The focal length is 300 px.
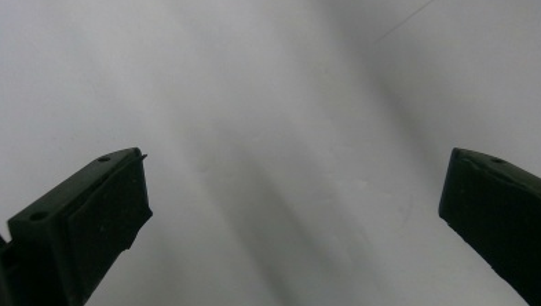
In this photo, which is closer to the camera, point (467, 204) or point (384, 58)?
point (467, 204)

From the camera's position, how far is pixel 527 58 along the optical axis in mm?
147

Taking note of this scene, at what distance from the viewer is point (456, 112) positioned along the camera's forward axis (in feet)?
0.486

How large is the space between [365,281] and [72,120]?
16.7 cm

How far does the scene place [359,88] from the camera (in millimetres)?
147

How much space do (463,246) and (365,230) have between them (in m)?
0.051

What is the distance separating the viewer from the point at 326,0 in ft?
0.473

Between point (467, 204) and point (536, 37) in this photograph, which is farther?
point (536, 37)

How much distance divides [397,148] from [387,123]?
0.013 m

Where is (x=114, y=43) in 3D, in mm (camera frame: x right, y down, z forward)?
(-76, -53, 143)

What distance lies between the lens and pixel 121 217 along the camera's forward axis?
0.250ft

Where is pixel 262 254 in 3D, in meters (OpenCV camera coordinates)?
(-0.004, 0.051, 0.152)

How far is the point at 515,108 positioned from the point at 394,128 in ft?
0.200

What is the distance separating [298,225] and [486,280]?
0.101 meters

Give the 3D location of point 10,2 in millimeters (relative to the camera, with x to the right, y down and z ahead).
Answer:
(-125, -72, 141)

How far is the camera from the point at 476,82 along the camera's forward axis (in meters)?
0.147

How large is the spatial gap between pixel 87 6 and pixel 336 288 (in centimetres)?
18.6

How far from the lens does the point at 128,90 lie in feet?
0.475

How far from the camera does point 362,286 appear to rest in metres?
0.153

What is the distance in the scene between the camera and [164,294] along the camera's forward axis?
152 millimetres
